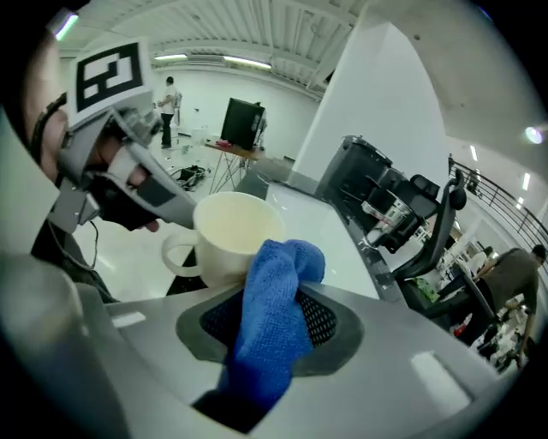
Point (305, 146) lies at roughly 99 cm from the camera.
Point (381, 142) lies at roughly 118 cm from the camera.
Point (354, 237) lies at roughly 40 cm from the camera.
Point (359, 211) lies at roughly 116 cm from the camera.
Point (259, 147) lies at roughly 165 cm from the camera.
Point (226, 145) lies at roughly 120 cm from the camera.
